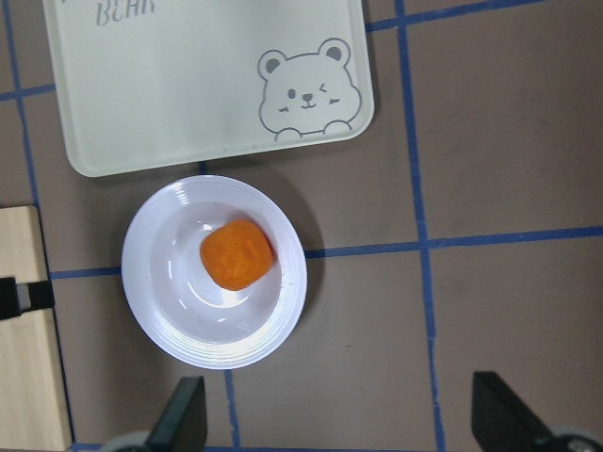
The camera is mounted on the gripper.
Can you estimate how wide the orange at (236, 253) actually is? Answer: About 7.0 centimetres.
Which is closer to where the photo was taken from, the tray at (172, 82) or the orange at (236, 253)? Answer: The orange.
